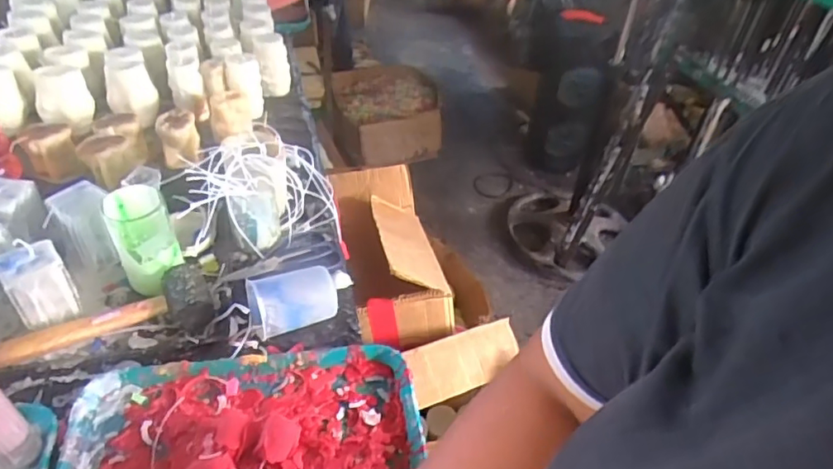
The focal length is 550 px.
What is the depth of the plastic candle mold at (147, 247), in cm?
69.1
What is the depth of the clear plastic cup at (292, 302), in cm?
67.3
